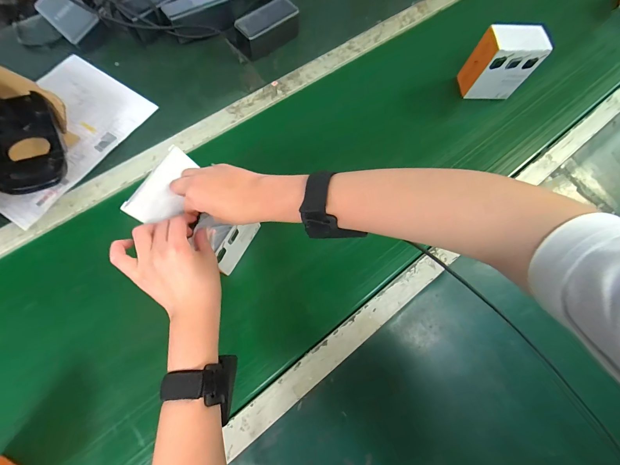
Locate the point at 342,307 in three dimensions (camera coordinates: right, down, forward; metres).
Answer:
(0.052, 0.120, 0.451)

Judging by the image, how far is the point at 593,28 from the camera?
0.722 metres

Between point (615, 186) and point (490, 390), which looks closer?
point (490, 390)

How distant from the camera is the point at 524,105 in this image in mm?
588

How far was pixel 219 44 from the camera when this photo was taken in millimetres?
593

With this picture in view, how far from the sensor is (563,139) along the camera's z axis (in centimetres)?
55.5

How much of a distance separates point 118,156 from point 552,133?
0.822 meters

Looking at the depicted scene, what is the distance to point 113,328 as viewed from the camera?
1.393 ft

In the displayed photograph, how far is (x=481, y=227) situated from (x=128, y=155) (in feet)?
1.801

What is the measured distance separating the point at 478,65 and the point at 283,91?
15.01 inches

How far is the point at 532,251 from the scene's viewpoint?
0.580ft

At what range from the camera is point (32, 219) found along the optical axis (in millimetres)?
447

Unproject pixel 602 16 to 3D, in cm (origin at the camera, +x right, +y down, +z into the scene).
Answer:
(74.0, -54.7, 71.5)

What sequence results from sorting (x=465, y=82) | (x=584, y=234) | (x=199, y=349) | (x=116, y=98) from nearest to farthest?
(x=584, y=234) → (x=199, y=349) → (x=116, y=98) → (x=465, y=82)

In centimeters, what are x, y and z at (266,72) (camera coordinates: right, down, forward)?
(-8.8, -32.1, 56.7)

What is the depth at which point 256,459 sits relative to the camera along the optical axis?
37.1 cm

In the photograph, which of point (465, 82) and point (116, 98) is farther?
point (465, 82)

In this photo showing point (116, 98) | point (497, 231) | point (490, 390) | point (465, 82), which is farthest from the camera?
point (465, 82)

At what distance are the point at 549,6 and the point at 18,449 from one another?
4.793ft

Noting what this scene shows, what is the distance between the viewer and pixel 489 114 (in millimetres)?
604

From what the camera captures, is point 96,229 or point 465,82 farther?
point 465,82

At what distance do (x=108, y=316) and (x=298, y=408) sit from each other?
0.315 meters

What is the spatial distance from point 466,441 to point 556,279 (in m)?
0.370
